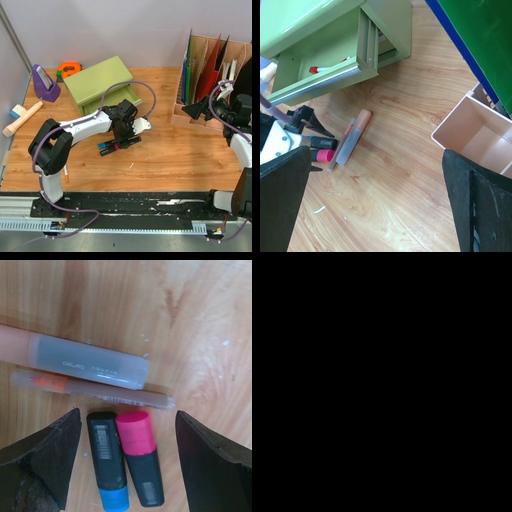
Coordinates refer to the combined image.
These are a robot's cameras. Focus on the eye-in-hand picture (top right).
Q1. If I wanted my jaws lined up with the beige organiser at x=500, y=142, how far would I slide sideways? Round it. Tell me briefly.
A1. Close to 16 cm to the right.

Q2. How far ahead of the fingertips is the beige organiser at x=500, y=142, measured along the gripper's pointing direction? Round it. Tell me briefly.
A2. Approximately 9 cm.

